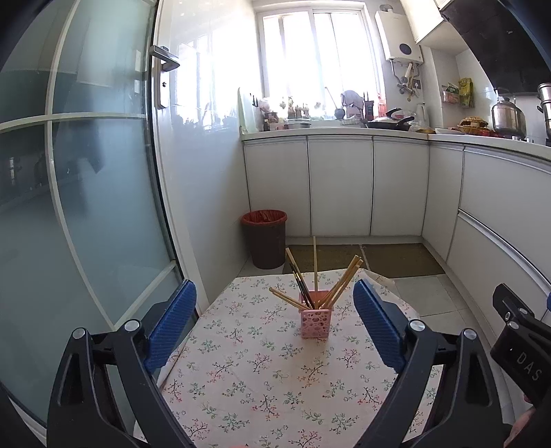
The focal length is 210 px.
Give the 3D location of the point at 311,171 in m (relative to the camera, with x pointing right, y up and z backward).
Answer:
(0.216, 0.326, -1.240)

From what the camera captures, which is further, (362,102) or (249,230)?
(362,102)

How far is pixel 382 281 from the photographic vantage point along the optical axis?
686 millimetres

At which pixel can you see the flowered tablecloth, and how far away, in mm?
[262,376], 367 mm

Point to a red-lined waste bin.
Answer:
(264,238)

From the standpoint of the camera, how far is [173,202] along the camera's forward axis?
47.5 centimetres

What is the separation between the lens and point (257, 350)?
1.430 ft

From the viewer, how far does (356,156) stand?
1.15 metres

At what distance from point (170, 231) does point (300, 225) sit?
1.02 m

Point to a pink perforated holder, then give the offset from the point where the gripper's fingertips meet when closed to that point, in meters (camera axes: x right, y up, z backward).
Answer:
(314, 324), offset (0.089, -0.191, -0.313)

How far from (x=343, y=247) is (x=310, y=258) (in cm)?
26.4

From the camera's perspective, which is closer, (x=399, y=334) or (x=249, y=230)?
(x=399, y=334)

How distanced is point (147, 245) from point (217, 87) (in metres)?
0.87

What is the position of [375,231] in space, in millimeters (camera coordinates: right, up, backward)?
(668, -40, -1307)

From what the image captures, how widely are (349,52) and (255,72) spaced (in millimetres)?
890

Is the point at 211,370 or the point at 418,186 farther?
the point at 418,186

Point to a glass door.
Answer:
[86,207]

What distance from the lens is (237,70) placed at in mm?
1092

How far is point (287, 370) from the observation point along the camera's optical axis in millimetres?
378

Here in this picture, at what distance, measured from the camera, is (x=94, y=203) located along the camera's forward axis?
26.3 cm

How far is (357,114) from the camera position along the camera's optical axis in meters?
1.44
